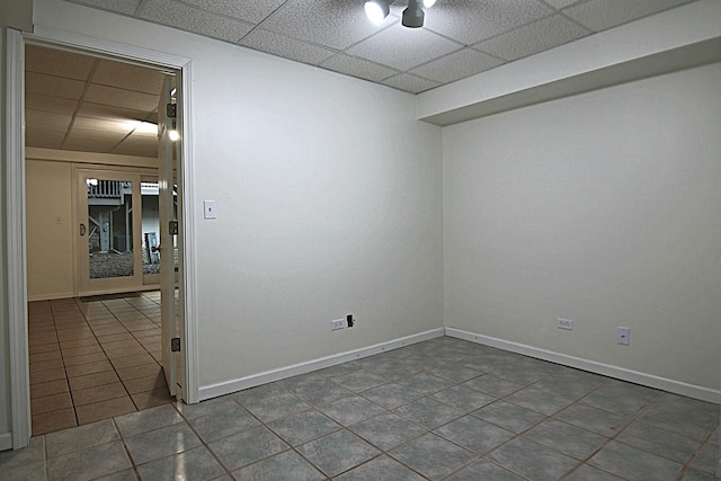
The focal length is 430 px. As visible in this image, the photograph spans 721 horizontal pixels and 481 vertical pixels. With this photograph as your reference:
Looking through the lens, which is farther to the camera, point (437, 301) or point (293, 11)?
point (437, 301)

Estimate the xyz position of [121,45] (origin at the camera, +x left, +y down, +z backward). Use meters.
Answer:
(1.40, -1.14, -2.52)

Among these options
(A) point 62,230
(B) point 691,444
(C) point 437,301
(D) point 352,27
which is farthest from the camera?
(A) point 62,230

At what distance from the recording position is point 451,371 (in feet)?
11.2

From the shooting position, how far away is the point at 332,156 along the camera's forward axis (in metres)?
3.54

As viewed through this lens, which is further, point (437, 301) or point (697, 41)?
point (437, 301)

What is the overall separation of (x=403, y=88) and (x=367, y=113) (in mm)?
478

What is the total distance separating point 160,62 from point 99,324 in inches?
151

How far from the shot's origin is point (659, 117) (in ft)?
9.71

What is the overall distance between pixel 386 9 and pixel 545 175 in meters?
2.01

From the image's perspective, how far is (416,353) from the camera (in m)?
3.88

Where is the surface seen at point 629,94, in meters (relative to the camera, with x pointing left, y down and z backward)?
(-1.93, -1.05, -3.10)

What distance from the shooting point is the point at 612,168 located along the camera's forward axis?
3.19 metres

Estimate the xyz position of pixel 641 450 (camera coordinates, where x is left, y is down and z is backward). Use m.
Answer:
(-1.43, 1.06, -2.19)

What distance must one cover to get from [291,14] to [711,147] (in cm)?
275

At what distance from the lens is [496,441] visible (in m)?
2.30

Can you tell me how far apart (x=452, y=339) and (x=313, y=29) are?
3.06m

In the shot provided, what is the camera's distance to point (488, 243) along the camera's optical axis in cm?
406

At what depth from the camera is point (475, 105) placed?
12.1 ft

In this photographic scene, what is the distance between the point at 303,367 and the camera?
336 cm

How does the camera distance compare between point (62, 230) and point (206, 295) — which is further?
point (62, 230)

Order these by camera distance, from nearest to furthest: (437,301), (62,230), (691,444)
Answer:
(691,444) → (437,301) → (62,230)

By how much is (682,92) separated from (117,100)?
15.6 feet
